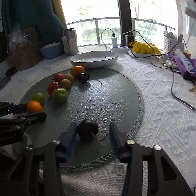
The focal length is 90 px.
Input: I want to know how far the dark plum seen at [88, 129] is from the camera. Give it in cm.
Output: 11.0
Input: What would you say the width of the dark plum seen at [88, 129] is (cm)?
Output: 2.2
